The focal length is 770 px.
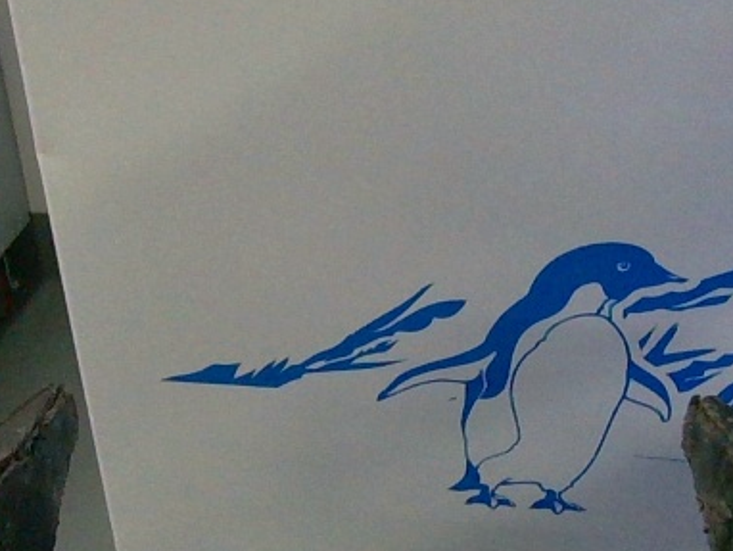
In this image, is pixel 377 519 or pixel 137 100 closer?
pixel 137 100

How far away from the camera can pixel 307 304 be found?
0.894ft

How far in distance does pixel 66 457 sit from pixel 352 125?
157 millimetres

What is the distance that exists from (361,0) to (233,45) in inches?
1.56

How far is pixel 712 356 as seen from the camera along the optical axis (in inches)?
10.91

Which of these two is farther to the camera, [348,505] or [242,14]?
[348,505]

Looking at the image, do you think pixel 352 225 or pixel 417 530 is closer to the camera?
pixel 352 225

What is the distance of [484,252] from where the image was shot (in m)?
0.257

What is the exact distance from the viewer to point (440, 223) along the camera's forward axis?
252 mm

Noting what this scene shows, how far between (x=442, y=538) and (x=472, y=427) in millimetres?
64

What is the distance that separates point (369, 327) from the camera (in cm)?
27.7

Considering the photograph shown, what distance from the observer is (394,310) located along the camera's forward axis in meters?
0.272

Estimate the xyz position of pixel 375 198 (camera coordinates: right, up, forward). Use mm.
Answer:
(3, 25, 248)

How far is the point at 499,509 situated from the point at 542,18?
200mm

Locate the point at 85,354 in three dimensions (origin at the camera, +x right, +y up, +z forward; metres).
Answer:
(-0.110, -0.031, 0.294)

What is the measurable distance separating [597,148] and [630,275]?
0.048 m

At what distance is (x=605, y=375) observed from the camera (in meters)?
0.284

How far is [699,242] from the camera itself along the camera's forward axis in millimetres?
253

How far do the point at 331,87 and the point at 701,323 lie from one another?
0.493ft

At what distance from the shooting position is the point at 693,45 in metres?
0.219

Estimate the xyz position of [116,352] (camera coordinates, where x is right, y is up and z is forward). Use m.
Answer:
(-0.097, -0.030, 0.291)
